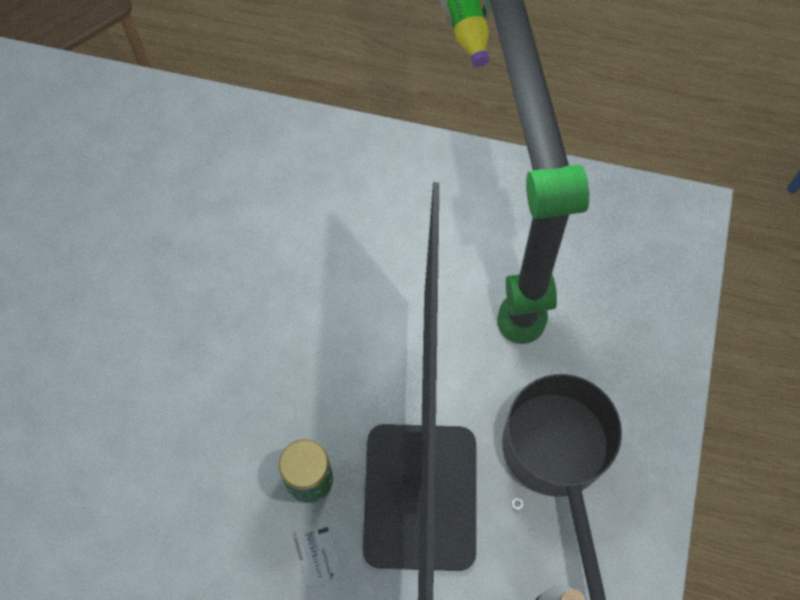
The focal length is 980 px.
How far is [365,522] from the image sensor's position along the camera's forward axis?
1.482 meters

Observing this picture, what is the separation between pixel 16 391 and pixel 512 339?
2.615 feet

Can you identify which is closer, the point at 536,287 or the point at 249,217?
the point at 536,287

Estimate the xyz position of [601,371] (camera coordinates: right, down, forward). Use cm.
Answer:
(32.5, 11.5, 158.5)

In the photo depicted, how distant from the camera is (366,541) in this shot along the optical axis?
1471 mm

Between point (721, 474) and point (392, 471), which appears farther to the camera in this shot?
point (721, 474)

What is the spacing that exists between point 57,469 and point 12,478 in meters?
0.069

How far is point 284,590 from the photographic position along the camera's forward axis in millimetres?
1453

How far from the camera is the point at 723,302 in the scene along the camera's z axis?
2.534 meters

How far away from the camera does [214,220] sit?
1.683 metres

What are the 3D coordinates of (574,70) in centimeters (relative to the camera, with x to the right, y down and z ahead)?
(49.7, -65.4, 280.1)

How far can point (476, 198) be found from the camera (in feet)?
5.587

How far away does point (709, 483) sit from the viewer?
2.356 metres

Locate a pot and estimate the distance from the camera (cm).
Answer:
(564, 449), 153.2 cm

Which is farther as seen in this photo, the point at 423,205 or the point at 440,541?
the point at 423,205

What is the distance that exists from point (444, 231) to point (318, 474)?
0.495 metres

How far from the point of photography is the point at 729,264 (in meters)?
2.575

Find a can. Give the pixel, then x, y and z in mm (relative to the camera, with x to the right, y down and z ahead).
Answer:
(306, 470), at (-134, 244, 1410)

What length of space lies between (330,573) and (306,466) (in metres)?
0.177
